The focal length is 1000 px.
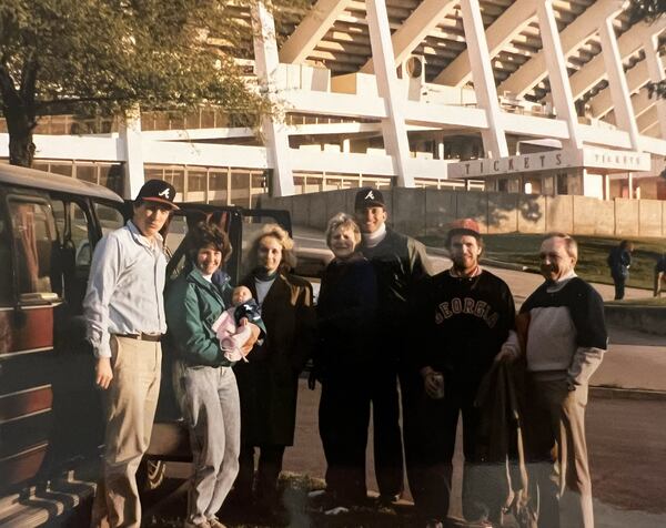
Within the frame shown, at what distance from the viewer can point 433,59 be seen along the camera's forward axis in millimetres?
4203

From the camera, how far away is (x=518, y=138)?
4.01 meters

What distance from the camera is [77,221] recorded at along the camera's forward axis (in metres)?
3.75

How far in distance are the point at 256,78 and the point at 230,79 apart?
0.40ft

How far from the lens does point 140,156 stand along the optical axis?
3713mm

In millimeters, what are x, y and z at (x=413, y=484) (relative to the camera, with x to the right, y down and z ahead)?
(327, 896, 4086)

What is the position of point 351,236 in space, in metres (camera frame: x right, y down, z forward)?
(0.07, -0.10, 3.83)

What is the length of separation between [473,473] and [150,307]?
143 cm

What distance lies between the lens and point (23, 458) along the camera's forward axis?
3537 millimetres

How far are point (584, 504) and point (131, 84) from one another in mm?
2360

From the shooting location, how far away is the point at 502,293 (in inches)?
152

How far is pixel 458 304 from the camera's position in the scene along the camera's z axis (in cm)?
393

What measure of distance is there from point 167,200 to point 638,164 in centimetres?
176

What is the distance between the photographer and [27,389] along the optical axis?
11.4ft

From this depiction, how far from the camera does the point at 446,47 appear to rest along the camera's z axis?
407cm

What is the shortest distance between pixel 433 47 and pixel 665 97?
965 mm

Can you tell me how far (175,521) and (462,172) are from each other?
1805mm

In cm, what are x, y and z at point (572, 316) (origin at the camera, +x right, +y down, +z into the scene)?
(90, 20, 380)
